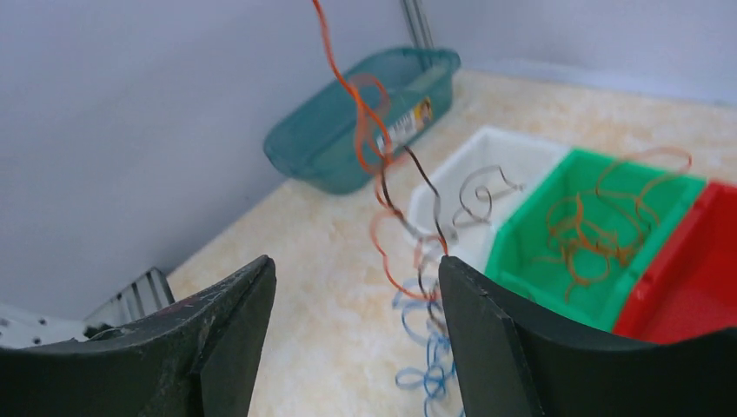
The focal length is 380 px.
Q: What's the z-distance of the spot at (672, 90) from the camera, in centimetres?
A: 52.6
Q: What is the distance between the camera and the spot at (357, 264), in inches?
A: 20.4
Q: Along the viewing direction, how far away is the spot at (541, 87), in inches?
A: 25.3
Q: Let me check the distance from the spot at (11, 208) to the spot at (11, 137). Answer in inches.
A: 4.2
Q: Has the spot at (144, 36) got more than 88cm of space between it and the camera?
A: No
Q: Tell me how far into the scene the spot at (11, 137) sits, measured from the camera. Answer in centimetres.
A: 51.2
